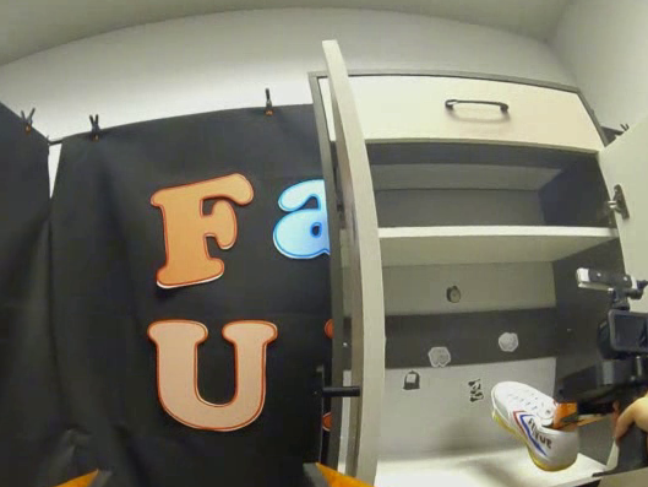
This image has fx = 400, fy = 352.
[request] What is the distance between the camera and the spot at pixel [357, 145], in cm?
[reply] 34.1 centimeters
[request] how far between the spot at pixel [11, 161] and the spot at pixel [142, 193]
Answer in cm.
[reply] 39.3 centimeters
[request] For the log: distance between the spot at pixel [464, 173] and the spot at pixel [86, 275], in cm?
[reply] 95.5 centimeters
